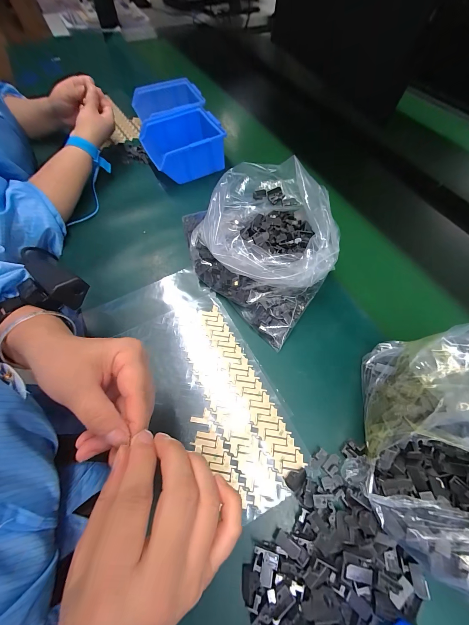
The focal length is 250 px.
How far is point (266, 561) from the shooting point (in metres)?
0.217

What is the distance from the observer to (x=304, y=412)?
0.914ft

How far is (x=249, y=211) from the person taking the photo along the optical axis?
13.92 inches

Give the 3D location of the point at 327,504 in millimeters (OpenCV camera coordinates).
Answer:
(86, 177, 232)

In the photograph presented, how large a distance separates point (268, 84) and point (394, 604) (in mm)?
1050

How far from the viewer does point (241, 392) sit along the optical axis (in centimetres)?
29.3

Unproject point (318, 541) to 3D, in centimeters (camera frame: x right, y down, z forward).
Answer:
(7.2, 19.5, 21.4)

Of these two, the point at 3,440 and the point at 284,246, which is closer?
the point at 3,440

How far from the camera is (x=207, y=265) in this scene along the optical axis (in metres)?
0.348

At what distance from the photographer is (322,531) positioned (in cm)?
21.9

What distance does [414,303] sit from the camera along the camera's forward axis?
0.372 m

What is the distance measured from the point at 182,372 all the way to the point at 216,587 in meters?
0.195

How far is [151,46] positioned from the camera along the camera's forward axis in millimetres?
774

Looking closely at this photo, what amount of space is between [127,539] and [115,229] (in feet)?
1.357

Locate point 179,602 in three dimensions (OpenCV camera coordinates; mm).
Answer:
(-27, 141, 123)

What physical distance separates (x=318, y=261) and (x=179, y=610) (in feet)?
0.945

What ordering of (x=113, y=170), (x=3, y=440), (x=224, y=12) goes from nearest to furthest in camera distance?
1. (x=3, y=440)
2. (x=113, y=170)
3. (x=224, y=12)

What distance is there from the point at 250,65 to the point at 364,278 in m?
0.758

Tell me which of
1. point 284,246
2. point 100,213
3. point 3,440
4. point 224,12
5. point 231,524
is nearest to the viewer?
point 231,524

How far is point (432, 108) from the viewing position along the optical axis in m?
0.572

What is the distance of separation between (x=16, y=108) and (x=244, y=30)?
0.920m

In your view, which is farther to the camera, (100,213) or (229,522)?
(100,213)

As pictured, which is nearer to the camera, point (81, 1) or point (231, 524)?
point (231, 524)
